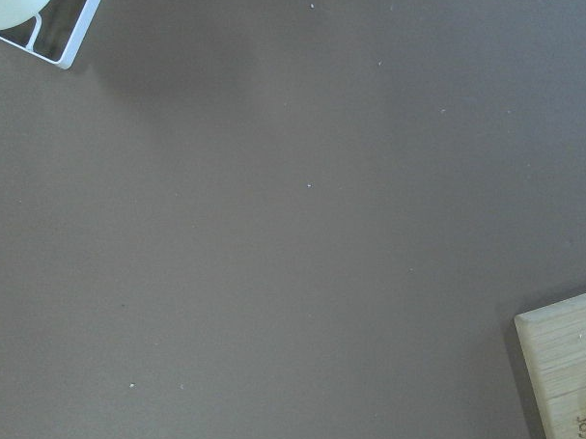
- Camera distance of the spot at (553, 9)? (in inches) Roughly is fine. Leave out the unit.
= 13
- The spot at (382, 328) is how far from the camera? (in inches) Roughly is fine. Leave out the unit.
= 14
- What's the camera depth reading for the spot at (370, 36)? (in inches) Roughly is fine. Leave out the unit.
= 13
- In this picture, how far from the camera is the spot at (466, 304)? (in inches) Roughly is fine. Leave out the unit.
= 14
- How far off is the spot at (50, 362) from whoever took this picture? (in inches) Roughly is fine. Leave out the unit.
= 14
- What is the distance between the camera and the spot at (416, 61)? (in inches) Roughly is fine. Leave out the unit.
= 13
